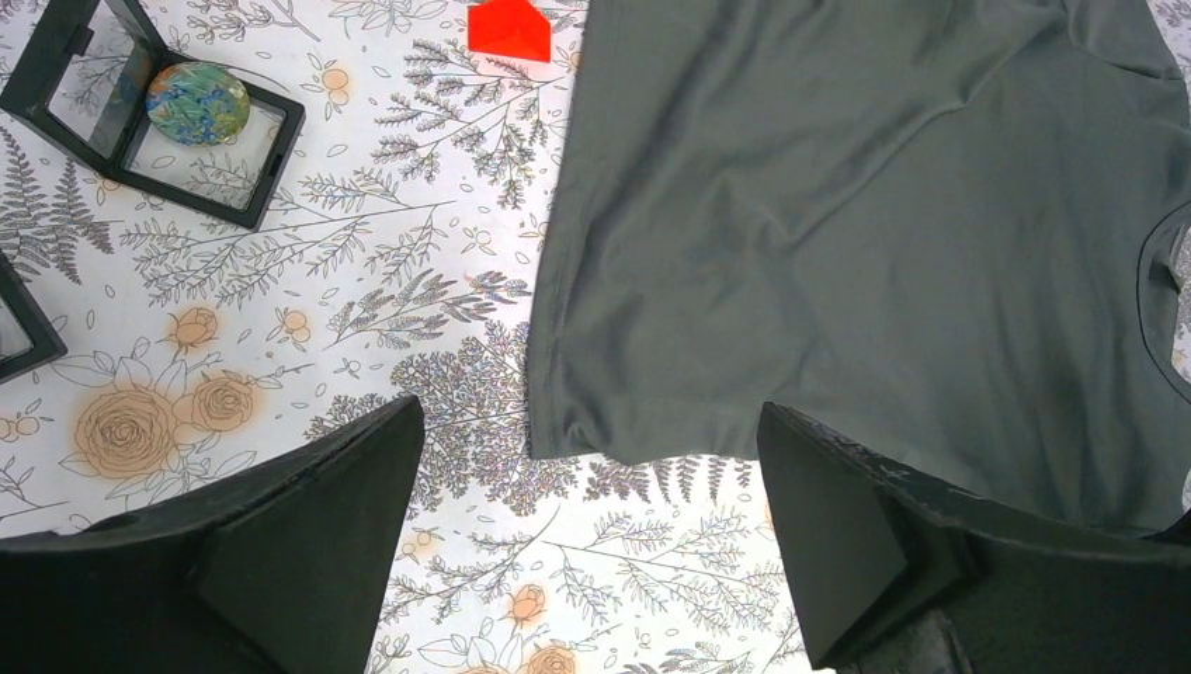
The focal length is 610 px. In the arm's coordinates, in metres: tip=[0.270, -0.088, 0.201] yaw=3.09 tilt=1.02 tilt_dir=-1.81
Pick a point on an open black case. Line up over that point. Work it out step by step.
Open black case: at (226, 176)
Spot straight below the gripper: (490, 417)
Gap right in the picture ≈ -0.135 m
Gap up in the picture ≈ 0.119 m
Picture right, in the arm's axes = (cos(yaw), sin(yaw)) = (cos(3.09), sin(3.09)) = (-0.999, 0.052)
Picture up, in the arm's axes = (-sin(yaw), cos(yaw)) = (-0.052, -0.999)
Move = gap right × picture right + gap up × picture up = -0.135 × (-0.999, 0.052) + 0.119 × (-0.052, -0.999) = (0.129, -0.126) m
Goal = tip + move = (0.270, -0.088) + (0.129, -0.126) = (0.399, -0.214) m
Distance to move = √(0.129² + (-0.126)²) = 0.180 m
Lined up before the move (within 0.02 m)? 0.180 ≥ 0.02, so no
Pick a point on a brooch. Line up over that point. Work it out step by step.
Brooch: at (198, 103)
Spot straight below the gripper: (490, 417)
Gap right in the picture ≈ -0.146 m
Gap up in the picture ≈ 0.148 m
Picture right, in the arm's axes = (cos(yaw), sin(yaw)) = (cos(3.09), sin(3.09)) = (-0.999, 0.052)
Picture up, in the arm's axes = (-sin(yaw), cos(yaw)) = (-0.052, -0.999)
Move = gap right × picture right + gap up × picture up = -0.146 × (-0.999, 0.052) + 0.148 × (-0.052, -0.999) = (0.138, -0.155) m
Goal = tip + move = (0.270, -0.088) + (0.138, -0.155) = (0.408, -0.243) m
Distance to move = √(0.138² + (-0.155)²) = 0.208 m
Lined up before the move (within 0.02 m)? 0.208 ≥ 0.02, so no
